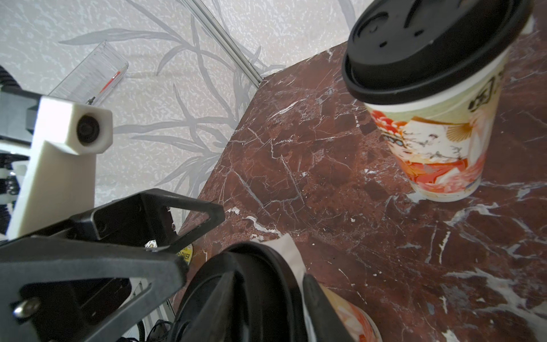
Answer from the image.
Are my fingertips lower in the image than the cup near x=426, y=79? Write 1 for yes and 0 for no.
1
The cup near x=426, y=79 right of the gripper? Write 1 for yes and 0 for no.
1
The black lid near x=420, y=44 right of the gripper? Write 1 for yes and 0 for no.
1
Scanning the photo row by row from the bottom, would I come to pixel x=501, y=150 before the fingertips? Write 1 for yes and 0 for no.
0
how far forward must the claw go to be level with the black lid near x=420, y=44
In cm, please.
4.9 cm
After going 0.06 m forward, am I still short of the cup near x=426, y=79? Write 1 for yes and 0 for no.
0
